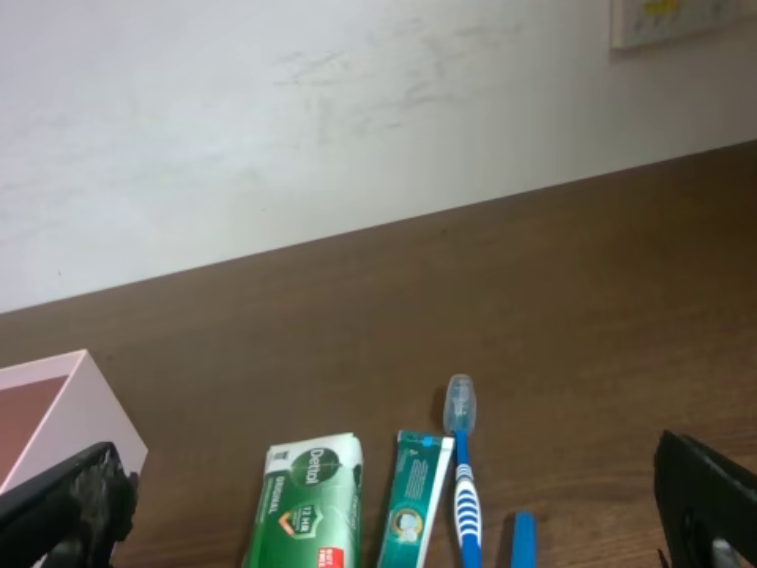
How much lateral travel brings the tool tip in line with the toothbrush at 459,404? In cm, please.
5.4cm to the right.

In its own camera frame, must the tool tip rise or drop to point straight at the green Dettol pack at 305,537?
Down.

What's the approach distance from the fingertips to the green Dettol pack at 305,537? In cm, please.
9.8cm.

How far must the arm move sideways so the gripper is aligned with the green Dettol pack at 305,537? In cm, please.
3.1cm to the left.

How distant is the green toothpaste tube at 421,463 from the gripper fingertips? In cm, please.
20.9cm.

Distance from the jaw tips to the toothbrush at 459,404 along the approach axis? In cm, please.
18.1cm.

